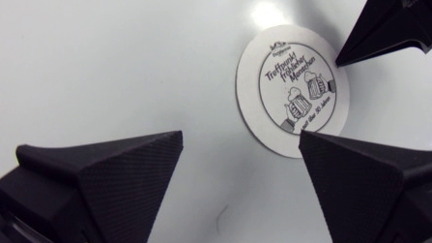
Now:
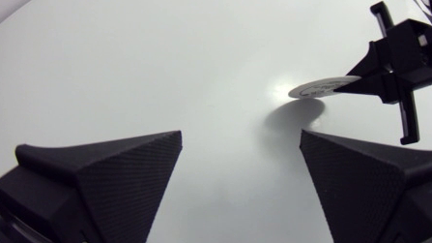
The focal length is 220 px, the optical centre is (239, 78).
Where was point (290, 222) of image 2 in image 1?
hidden
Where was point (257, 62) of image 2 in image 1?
out of view
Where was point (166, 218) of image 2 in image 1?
hidden
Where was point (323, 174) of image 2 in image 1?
on the gripper
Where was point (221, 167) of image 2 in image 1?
[216, 62]
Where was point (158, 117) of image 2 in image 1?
out of view
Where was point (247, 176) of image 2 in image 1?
[260, 78]
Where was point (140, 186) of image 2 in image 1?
on the gripper
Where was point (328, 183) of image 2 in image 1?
on the gripper
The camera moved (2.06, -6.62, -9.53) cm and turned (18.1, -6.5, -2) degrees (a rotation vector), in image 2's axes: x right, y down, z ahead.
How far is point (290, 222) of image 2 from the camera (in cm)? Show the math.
Match in image 1: hidden, so can't triangulate
Estimated depth ≈ 21.7 cm
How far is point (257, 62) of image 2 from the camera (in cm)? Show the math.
Match in image 1: out of view, so can't triangulate
Estimated depth ≈ 32.1 cm
